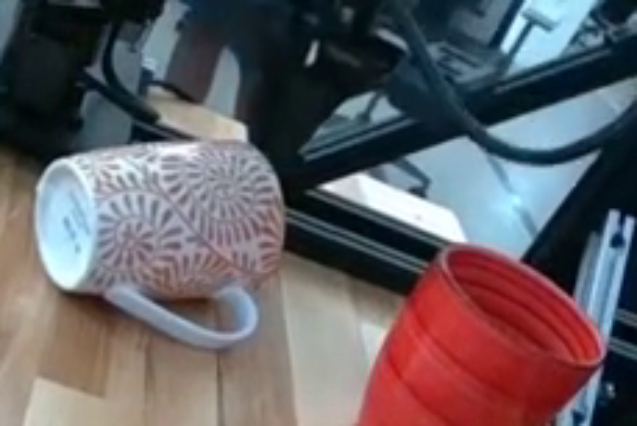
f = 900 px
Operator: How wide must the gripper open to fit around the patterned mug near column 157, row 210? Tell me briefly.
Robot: Close to 12.6 cm.
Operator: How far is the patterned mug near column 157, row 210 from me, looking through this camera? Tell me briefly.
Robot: 43.9 cm from the camera.
